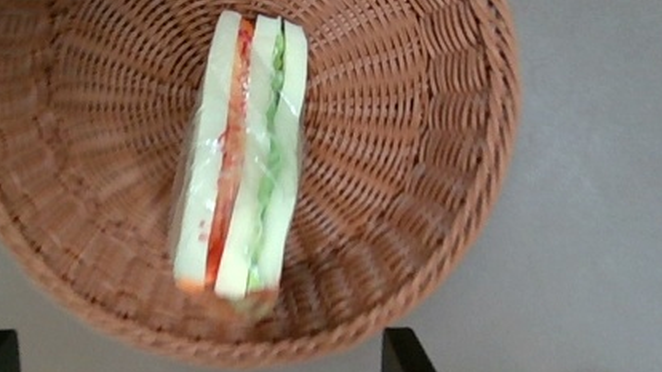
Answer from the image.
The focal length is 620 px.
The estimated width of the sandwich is fifty-one millimetres.
